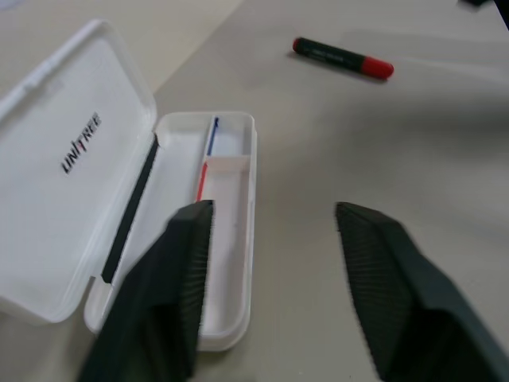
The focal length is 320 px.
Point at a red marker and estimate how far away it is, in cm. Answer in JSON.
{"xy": [375, 68], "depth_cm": 38.1}
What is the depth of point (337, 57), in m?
0.399
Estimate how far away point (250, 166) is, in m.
0.277
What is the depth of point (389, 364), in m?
0.069
